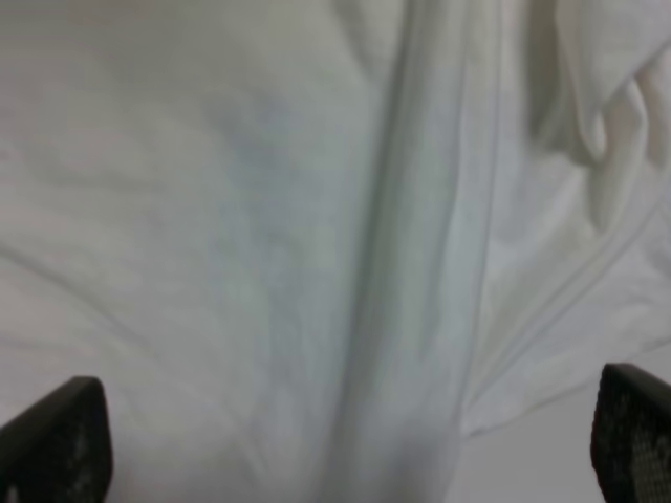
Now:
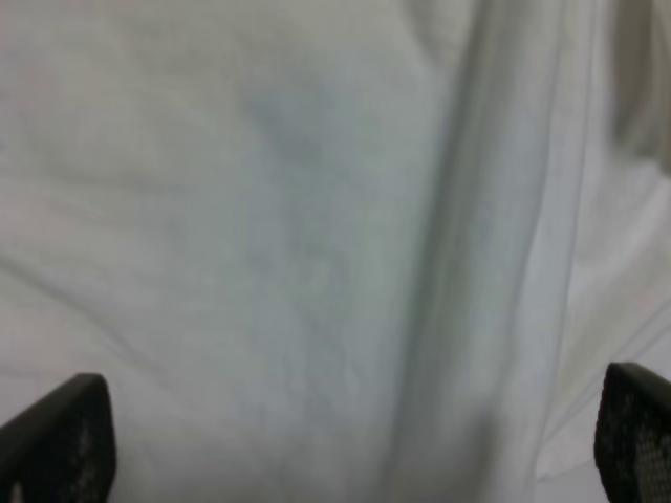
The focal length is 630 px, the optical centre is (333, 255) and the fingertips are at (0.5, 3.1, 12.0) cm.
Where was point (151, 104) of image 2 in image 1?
[136, 118]
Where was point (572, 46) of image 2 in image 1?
[481, 58]
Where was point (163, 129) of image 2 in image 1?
[145, 138]
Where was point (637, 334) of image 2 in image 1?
[549, 304]
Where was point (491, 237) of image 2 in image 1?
[416, 224]
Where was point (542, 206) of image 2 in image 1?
[460, 196]
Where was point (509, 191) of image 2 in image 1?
[430, 184]
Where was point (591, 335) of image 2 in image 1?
[510, 306]
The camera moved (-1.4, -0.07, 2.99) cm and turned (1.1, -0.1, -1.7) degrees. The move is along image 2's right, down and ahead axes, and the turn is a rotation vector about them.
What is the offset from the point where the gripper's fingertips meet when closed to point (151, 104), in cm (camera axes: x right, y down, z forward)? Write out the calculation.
In image 1: (136, 118)
Lens distortion: small
Without the rotation = (136, 118) rotated by (-1.1, 0.1, 1.7) degrees = (142, 125)
Parallax in y = 125 − 104 = 21 px
Pixels from centre = 125 − 255 = -130 px
Depth = (focal length × move down − pixels from centre × move ahead) ÷ parallax = (630 × (-0.07) − (-130) × 2.99) ÷ 21 = (-44.1 − (-388.7)) ÷ 21 = 344.6 ÷ 21 = 16.4 cm
Right of the camera = (x − centre x) × depth ÷ focal length = (151 − 333) × 16.4 ÷ 630 = -4.7 cm
Down from the camera = (y − centre y) × depth ÷ focal length = (104 − 255) × 16.4 ÷ 630 = -3.9 cm
From the fingertips = (right, down, depth) − fingertips = (-4.7, -3.9, 16.4) − (0.5, 3.1, 12.0) = (-5.2, -7.0, 4.4) cm
Between the fingers? no
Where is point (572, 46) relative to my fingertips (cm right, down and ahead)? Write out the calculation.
In image 1: (481, 58)
Lens distortion: small
Without the rotation = (481, 58) rotated by (-1.1, 0.1, 1.7) degrees = (487, 76)
Parallax in x = 487 − 572 = -85 px
Pixels from centre = 487 − 333 = 154 px
Depth = (focal length × move right − pixels from centre × move ahead) ÷ parallax = (630 × (-1.4) − 154 × 2.99) ÷ (-85) = (-882 − 460.46) ÷ (-85) = -1342.46 ÷ (-85) = 15.8 cm
Right of the camera = (x − centre x) × depth ÷ focal length = (572 − 333) × 15.8 ÷ 630 = 6.0 cm
Down from the camera = (y − centre y) × depth ÷ focal length = (46 − 255) × 15.8 ÷ 630 = -5.2 cm
From the fingertips = (right, down, depth) − fingertips = (6.0, -5.2, 15.8) − (0.5, 3.1, 12.0) = (5.5, -8.3, 3.8) cm
Between the fingers? no
